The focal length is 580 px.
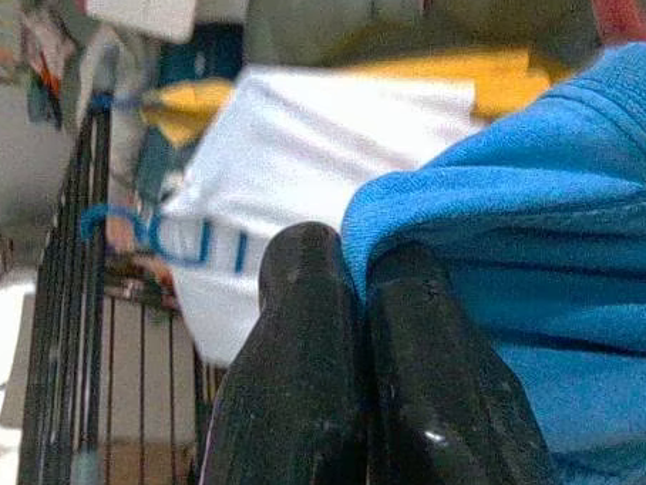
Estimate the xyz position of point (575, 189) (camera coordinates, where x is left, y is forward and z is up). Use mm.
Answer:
(-43, 97, 9)

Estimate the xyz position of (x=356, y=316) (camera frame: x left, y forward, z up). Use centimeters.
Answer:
(-0.4, 7.5, -1.0)

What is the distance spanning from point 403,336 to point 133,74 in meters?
1.258

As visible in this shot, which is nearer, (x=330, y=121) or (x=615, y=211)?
(x=615, y=211)

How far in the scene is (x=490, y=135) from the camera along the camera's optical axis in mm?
102

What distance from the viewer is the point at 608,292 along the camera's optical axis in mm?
108

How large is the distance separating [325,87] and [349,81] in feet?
0.110

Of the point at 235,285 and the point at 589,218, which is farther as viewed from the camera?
the point at 235,285

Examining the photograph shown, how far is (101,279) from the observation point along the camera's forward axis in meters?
0.648

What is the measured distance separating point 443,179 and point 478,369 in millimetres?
40

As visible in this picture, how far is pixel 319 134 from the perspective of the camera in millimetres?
689

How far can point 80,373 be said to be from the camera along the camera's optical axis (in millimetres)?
610

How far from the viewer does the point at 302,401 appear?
2.35 inches

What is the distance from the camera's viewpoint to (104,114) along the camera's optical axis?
0.745 meters

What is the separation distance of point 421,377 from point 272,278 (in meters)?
0.026

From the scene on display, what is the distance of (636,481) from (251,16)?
3.675 feet

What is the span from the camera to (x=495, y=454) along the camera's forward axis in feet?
0.192

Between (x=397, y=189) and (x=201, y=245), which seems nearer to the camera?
(x=397, y=189)

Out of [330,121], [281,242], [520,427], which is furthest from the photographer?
[330,121]

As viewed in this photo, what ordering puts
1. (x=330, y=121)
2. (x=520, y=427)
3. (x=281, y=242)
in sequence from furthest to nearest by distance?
1. (x=330, y=121)
2. (x=281, y=242)
3. (x=520, y=427)

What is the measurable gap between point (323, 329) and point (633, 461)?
0.235 feet

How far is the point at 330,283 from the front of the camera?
0.246ft

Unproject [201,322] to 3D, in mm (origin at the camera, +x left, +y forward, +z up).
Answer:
(152, 709, -99)
